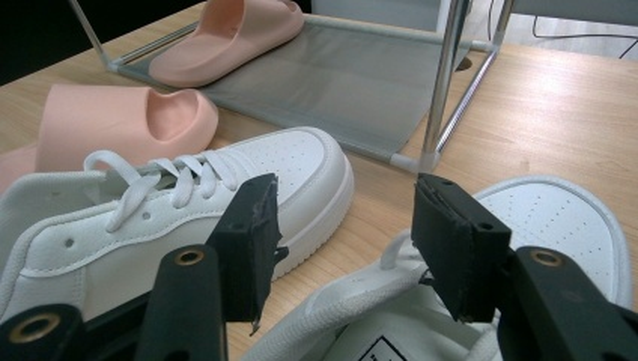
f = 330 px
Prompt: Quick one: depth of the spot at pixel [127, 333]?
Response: 2.5 in

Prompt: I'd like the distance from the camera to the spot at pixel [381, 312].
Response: 5.5 in

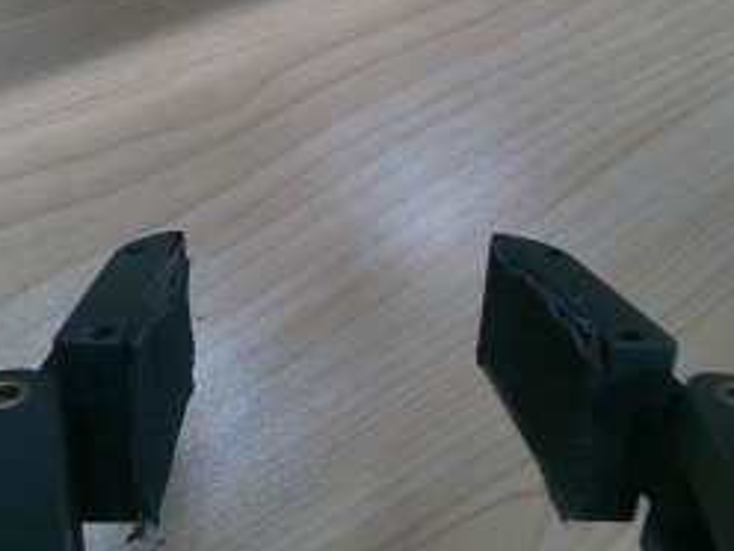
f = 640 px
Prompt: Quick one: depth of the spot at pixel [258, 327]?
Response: 5.7 in

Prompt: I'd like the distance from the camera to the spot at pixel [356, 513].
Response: 5.1 in

